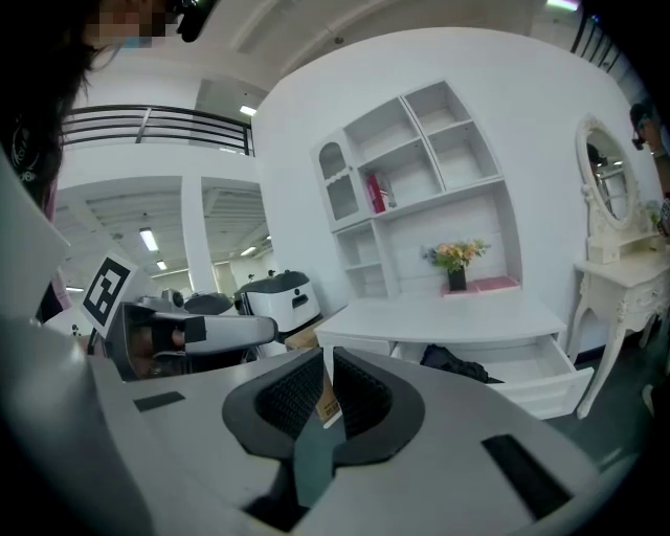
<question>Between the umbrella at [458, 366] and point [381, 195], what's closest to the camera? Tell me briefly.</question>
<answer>The umbrella at [458, 366], it seems.</answer>
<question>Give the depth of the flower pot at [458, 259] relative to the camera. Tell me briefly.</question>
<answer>Close to 64.2 cm.</answer>
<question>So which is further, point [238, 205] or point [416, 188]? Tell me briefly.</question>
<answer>Point [238, 205] is the farther one.</answer>
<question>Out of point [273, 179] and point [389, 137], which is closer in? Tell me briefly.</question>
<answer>Pretty sure it's point [389, 137].</answer>
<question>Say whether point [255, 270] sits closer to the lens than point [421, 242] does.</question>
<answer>no</answer>
